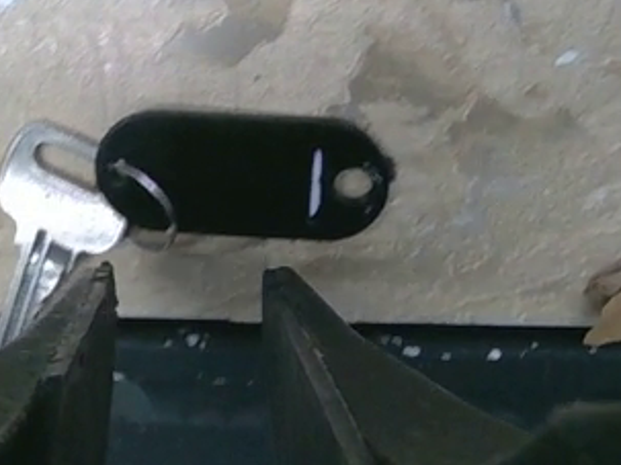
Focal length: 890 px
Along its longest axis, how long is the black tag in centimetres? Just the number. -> 4.9
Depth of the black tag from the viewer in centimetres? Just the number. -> 14.7
